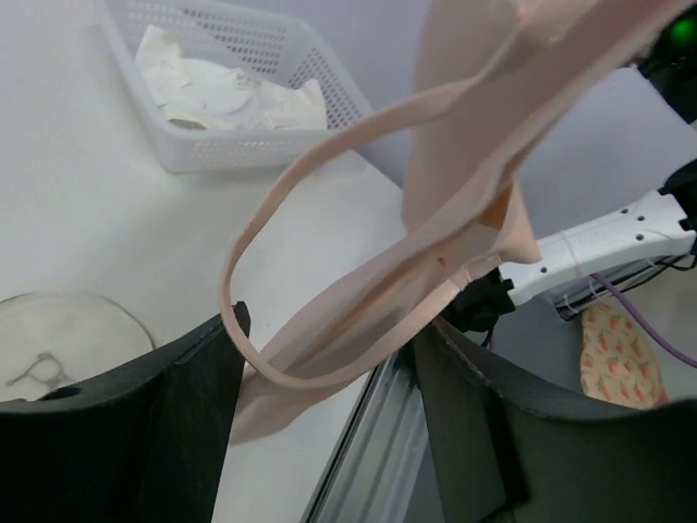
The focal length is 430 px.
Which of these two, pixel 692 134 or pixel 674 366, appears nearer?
pixel 692 134

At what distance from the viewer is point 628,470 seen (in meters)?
0.042

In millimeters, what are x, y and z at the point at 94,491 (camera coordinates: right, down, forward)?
(-38, 35, 64)

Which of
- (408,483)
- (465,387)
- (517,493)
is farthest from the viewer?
(408,483)

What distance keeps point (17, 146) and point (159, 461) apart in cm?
52.7

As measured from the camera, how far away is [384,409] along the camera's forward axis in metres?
0.519

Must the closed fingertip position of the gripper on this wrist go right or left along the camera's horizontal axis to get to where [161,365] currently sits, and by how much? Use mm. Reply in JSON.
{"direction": "left", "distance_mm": 34}

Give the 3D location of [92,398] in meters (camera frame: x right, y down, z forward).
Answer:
(-0.043, 0.022, 0.071)

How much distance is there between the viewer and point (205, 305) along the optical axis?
47.5 cm

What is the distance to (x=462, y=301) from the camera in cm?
53.0

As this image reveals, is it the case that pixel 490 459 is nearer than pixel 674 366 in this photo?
Yes

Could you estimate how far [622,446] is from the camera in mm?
43

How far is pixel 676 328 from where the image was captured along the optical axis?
868 mm

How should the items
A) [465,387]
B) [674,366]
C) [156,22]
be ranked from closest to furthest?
1. [465,387]
2. [156,22]
3. [674,366]

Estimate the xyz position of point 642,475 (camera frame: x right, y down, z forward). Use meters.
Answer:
(0.028, 0.020, 0.040)

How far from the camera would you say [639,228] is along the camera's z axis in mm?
446

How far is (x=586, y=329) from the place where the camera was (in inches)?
31.68

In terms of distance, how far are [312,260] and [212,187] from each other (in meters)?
0.164

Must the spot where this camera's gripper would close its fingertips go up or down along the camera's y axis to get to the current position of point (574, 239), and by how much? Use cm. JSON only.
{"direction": "up", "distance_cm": 4.6}

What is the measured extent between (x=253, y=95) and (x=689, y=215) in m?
0.576

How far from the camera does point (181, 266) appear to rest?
48.5 centimetres

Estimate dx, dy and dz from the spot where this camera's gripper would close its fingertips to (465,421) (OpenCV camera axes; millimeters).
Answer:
(30, 14, -62)

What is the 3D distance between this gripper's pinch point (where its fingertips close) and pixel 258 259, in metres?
0.409

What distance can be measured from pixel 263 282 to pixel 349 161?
32.1cm

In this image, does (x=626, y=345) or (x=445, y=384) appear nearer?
(x=445, y=384)

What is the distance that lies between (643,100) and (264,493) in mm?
704

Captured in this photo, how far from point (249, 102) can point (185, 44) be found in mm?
127
